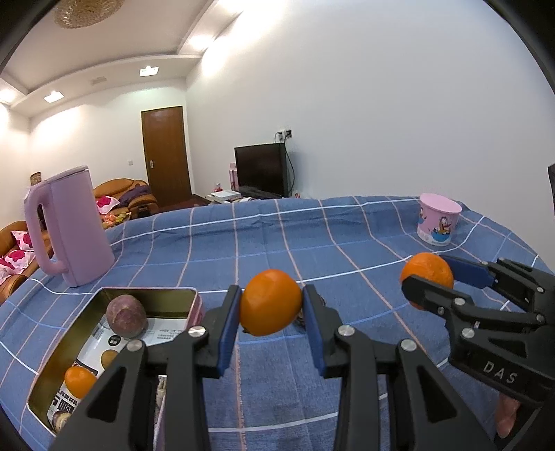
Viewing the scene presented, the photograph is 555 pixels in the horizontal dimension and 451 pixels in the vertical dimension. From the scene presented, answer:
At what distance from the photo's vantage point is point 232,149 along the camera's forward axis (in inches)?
95.43

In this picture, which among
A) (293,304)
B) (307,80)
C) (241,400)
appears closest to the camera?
(293,304)

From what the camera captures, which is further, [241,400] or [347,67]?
[347,67]

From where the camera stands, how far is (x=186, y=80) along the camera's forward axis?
10.581 feet

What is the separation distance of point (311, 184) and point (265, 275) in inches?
61.19

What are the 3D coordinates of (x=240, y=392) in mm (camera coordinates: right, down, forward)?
(-25, 127, 139)

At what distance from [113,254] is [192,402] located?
1.526 ft

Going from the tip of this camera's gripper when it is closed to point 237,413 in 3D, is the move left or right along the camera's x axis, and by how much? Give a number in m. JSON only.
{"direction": "left", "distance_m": 0.026}

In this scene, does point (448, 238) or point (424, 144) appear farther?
point (424, 144)

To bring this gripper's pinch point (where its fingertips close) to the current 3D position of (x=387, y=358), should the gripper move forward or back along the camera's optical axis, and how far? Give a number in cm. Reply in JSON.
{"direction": "back", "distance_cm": 6.9}

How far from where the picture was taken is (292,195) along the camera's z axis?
1.694m

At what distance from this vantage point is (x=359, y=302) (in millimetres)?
231

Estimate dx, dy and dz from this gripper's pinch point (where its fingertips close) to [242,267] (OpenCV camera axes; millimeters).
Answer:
(-44, 12, 191)

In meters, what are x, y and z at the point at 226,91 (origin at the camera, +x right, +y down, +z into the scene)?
(-0.565, -1.824, 2.154)

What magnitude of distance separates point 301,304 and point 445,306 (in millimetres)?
86

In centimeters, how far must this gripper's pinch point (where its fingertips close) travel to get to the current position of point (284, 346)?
8.9

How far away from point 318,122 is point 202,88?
259.0cm

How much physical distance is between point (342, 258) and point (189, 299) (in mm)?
237

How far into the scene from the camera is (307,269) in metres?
0.307

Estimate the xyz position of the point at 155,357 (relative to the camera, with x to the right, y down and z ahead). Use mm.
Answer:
(-45, 46, 63)

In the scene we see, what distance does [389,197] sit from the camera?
0.444 metres

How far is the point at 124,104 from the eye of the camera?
8.866 ft

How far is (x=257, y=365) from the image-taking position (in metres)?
0.165

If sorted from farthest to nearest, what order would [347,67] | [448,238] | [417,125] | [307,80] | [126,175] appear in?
[126,175], [307,80], [347,67], [417,125], [448,238]

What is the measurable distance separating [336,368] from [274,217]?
355mm

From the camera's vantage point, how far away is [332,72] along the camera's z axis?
1.045m

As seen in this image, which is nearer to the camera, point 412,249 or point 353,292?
point 353,292
